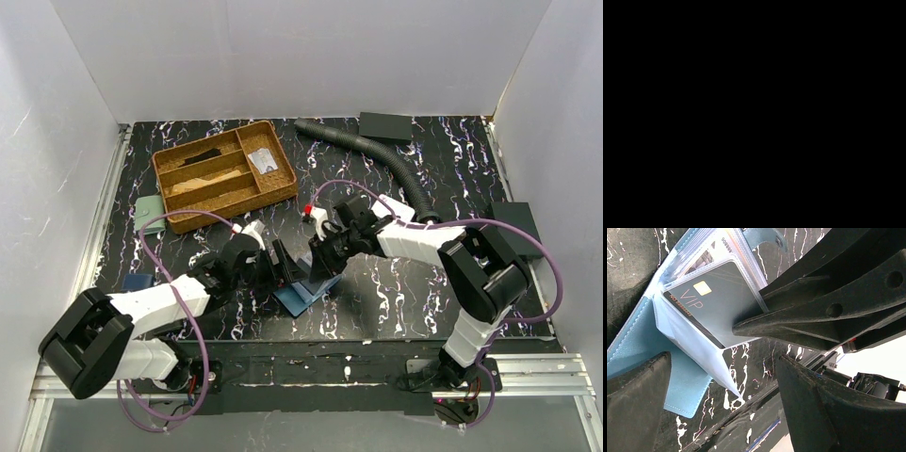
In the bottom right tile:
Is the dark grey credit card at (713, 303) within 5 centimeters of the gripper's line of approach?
Yep.

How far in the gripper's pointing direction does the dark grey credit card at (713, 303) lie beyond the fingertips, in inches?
Around 1.2 inches.

